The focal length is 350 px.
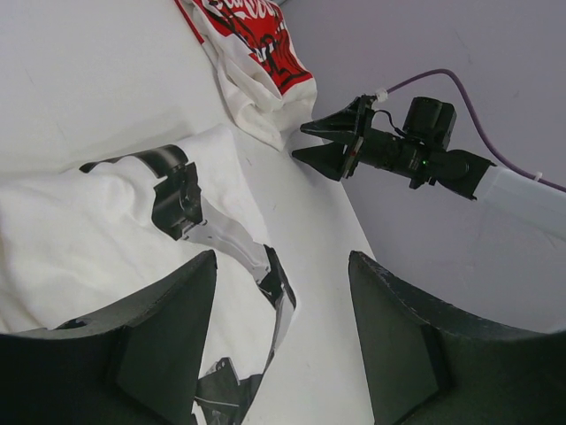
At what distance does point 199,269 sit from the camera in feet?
0.392

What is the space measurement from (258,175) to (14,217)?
28.8 centimetres

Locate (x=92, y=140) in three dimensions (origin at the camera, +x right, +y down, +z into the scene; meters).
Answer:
(-0.150, -0.060, 0.266)

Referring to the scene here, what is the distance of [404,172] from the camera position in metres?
0.520

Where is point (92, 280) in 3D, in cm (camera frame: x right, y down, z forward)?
(-11.6, 3.7, 20.6)

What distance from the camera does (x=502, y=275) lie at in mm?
710

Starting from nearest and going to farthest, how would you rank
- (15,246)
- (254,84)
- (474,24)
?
(15,246) → (254,84) → (474,24)

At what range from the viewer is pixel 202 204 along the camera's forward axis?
322 millimetres

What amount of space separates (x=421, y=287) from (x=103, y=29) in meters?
0.747

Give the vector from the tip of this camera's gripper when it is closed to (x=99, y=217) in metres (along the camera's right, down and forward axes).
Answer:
(-0.118, -0.018, 0.072)

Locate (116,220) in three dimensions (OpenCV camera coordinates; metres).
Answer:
(-0.115, 0.001, 0.234)

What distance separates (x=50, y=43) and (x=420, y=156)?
0.451 m

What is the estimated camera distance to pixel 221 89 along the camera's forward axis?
44.0 cm

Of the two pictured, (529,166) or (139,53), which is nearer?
(139,53)

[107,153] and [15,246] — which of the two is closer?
[15,246]

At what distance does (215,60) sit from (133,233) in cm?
28.7

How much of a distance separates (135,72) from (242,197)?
0.157 metres

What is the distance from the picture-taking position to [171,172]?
288mm

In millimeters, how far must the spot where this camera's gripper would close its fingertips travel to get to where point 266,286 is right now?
205

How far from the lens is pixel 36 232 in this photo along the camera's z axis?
0.196 meters

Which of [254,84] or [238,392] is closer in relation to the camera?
[238,392]

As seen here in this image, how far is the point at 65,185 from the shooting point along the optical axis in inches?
8.32

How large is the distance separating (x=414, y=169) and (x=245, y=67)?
278mm

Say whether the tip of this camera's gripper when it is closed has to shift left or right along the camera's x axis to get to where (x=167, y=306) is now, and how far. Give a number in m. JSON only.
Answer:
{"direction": "left", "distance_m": 0.028}

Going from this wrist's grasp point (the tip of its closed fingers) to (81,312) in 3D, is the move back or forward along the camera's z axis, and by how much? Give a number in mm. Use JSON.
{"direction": "forward", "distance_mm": 51}

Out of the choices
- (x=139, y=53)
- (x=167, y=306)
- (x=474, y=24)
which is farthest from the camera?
(x=474, y=24)

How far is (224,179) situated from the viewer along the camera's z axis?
348 millimetres
